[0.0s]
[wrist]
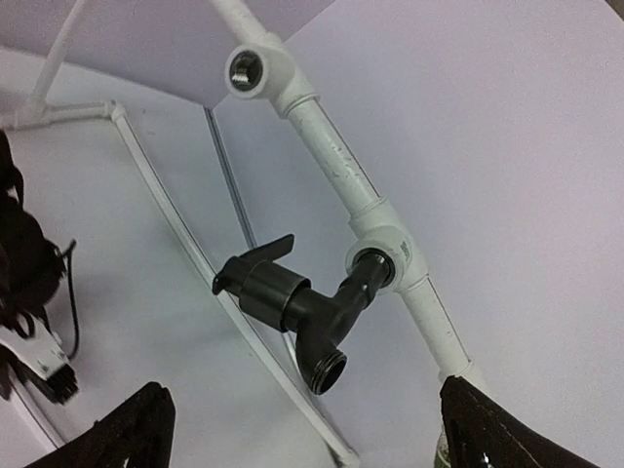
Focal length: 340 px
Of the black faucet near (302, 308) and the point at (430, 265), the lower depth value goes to the black faucet near (302, 308).
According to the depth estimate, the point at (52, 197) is 407 mm from the camera.
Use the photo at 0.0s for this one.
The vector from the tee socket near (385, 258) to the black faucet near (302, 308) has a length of 72 mm.
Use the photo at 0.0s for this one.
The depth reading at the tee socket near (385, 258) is 201 mm.
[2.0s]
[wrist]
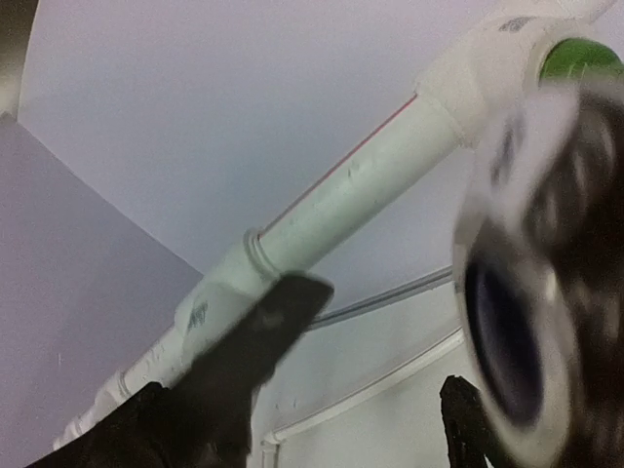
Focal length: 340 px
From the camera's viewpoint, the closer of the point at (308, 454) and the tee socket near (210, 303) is the tee socket near (210, 303).
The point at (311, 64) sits 408 mm from the camera.
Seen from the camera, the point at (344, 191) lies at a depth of 119 mm.
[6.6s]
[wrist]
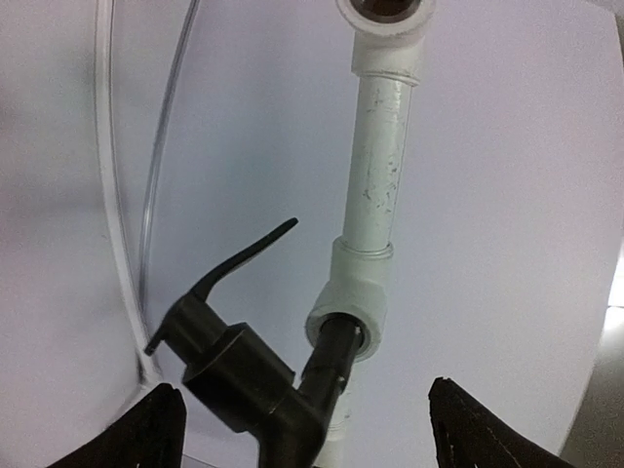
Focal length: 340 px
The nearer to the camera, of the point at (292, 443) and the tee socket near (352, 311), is the point at (292, 443).
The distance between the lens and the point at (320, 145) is 553 mm.
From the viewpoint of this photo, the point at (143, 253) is 598 mm away.
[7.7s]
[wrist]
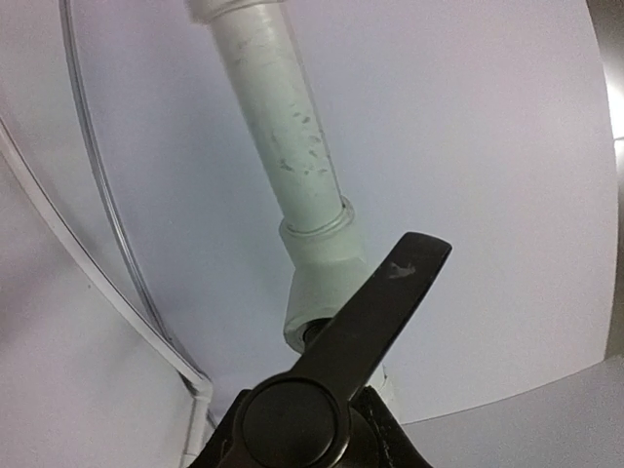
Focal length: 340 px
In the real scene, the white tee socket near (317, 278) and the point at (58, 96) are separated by 554 mm, point to point.
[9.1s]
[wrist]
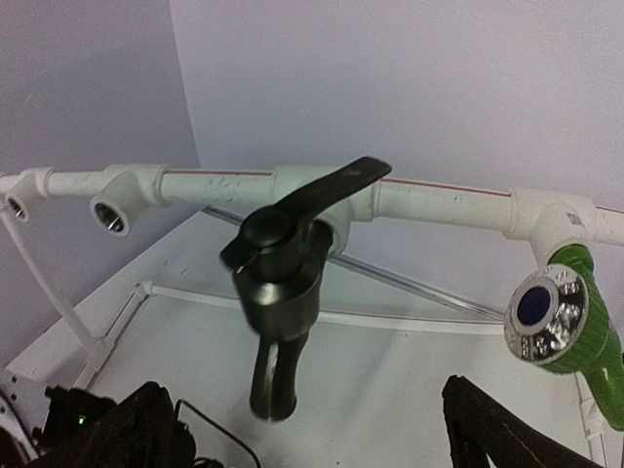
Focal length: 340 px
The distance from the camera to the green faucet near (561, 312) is 91 mm.
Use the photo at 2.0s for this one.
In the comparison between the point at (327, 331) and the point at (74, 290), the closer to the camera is the point at (74, 290).
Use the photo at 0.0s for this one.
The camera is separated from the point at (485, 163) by 506 mm.
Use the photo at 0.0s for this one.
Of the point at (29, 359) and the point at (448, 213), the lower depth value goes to the point at (29, 359).
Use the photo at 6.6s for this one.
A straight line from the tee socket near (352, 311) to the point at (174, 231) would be 528 mm long.
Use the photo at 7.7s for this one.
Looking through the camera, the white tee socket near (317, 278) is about 132 mm away.
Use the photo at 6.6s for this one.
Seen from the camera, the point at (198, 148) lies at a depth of 594 mm.
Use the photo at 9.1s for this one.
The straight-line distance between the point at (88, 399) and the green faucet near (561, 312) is 397 mm.
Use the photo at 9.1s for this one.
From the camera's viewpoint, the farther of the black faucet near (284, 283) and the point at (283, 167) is the point at (283, 167).
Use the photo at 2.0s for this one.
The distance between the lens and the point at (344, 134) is 473 mm.
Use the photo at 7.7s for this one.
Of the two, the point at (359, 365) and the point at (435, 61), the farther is the point at (435, 61).
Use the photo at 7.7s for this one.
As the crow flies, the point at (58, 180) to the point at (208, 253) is 280 mm.
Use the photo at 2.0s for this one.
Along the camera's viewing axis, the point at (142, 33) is 410 mm out.
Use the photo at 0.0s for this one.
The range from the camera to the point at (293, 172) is 727 mm.
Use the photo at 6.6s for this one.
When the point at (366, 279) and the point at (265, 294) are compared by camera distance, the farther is the point at (265, 294).
